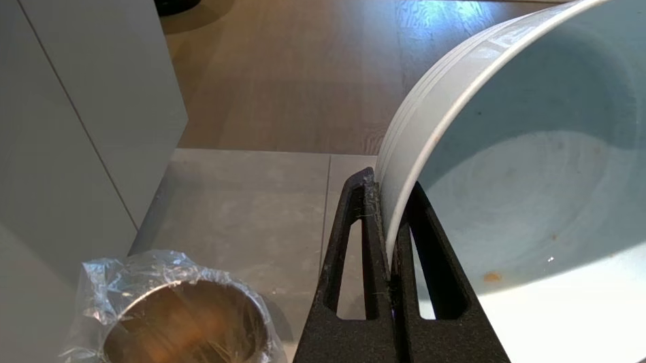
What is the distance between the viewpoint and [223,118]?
47.74 inches

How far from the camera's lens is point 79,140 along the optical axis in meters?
0.65

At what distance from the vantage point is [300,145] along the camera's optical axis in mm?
1146

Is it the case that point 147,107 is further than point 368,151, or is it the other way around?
point 368,151

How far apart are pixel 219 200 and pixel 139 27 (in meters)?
0.39

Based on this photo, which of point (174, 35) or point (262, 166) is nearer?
point (262, 166)

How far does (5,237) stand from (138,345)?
198 mm

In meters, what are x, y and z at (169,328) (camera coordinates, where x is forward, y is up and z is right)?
(0.560, -0.190, -0.198)

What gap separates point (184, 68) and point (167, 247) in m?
0.67

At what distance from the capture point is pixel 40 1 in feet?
1.86

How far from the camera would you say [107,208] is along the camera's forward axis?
72.7 centimetres

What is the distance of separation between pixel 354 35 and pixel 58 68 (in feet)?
3.60

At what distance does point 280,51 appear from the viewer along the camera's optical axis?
145.0 centimetres

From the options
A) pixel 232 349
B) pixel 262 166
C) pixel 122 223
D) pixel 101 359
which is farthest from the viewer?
pixel 262 166

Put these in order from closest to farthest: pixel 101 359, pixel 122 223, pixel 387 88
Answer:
pixel 101 359, pixel 122 223, pixel 387 88

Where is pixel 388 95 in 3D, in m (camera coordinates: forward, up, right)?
(1.299, 0.251, 0.191)

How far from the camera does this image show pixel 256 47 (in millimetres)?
1459

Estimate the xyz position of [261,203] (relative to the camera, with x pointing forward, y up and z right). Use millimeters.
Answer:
(1008, -52, -142)

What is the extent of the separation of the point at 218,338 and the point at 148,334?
0.293 ft

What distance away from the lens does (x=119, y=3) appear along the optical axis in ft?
2.44

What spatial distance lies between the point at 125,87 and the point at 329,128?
0.55 metres

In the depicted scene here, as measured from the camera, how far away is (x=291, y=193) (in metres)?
1.03
